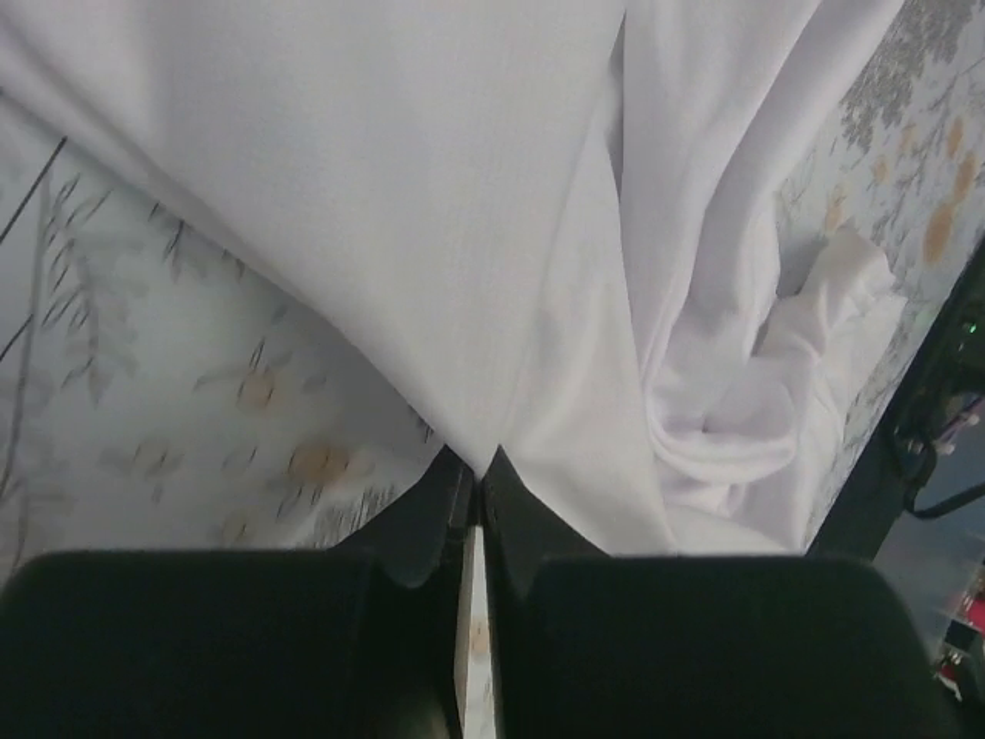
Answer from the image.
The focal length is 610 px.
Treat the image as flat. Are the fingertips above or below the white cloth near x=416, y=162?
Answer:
Below.
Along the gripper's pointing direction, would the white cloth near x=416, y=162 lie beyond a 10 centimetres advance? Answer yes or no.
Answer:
No.
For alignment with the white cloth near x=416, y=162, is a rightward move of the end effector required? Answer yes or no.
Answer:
No.
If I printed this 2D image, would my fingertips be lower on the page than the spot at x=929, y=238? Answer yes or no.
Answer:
Yes.
